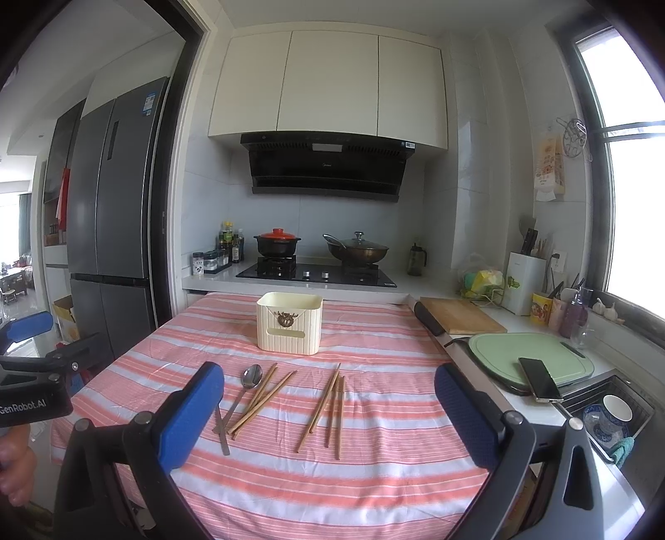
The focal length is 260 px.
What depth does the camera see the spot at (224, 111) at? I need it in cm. From the lens, the spot at (224, 111) is about 104.4 cm away.
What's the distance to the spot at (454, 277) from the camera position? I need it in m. The range from the camera to the spot at (454, 277) is 1.132 m.
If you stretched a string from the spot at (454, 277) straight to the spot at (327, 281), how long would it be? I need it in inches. In the real scene, the spot at (454, 277) and the spot at (327, 281) are separated by 24.4 in, point to point.
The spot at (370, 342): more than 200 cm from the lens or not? no
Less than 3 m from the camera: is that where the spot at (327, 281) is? yes
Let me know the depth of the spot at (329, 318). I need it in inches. The distance from the camera to the spot at (329, 318) is 35.1 in.
